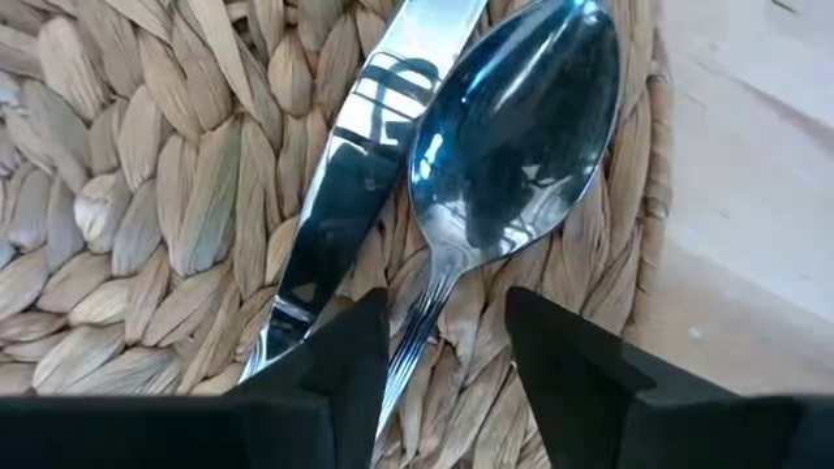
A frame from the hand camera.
| distance, fingertips to the silver spoon at column 514, row 124 (centimeters) | 4.7 |
| sideways offset of the silver knife at column 348, row 176 from fingertips (centimeters; positive means left) | 2.7 |
| wrist-cam vertical offset from the tool axis to the silver knife at column 348, row 176 (centimeters; count down as positive) | -3.3 |
